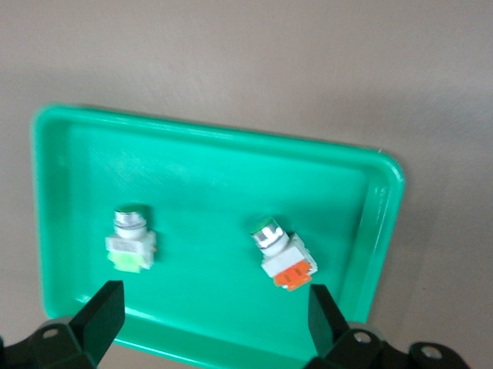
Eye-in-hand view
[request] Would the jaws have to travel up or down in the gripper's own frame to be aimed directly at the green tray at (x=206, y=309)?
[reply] down
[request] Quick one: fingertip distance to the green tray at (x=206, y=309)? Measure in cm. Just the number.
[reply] 19.3
